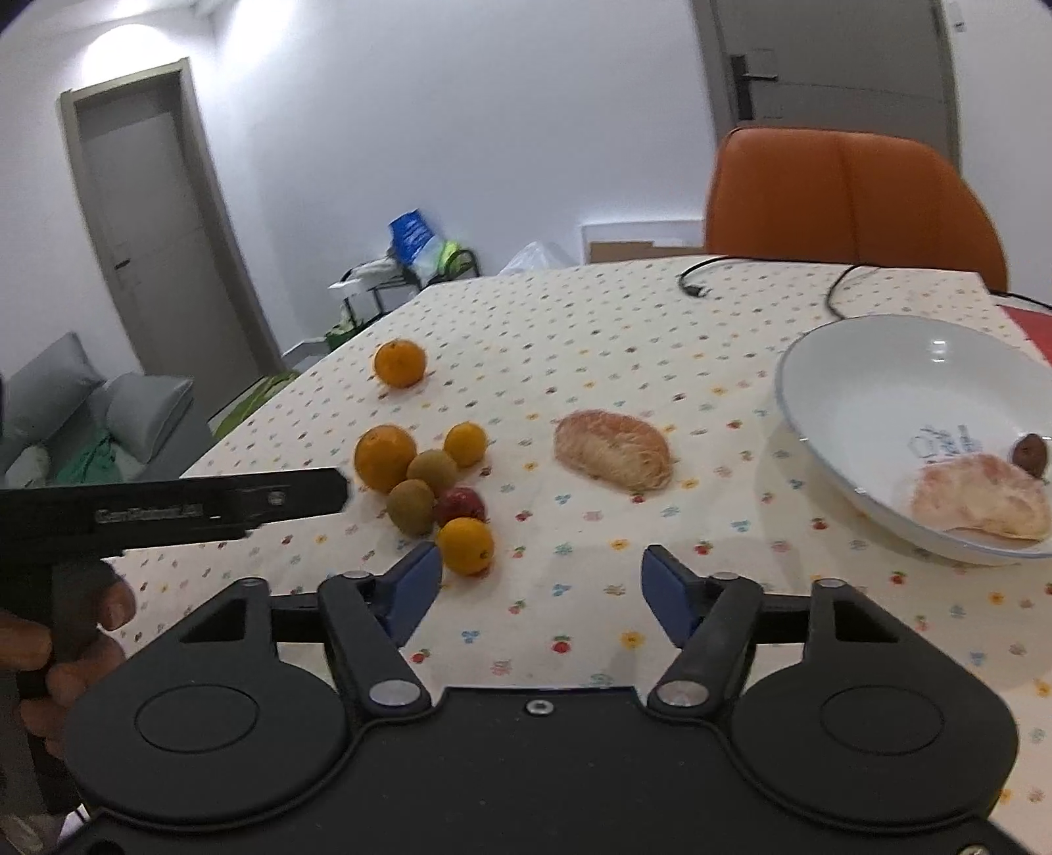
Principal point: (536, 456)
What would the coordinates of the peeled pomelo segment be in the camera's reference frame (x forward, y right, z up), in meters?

(0.245, 0.037, -0.008)

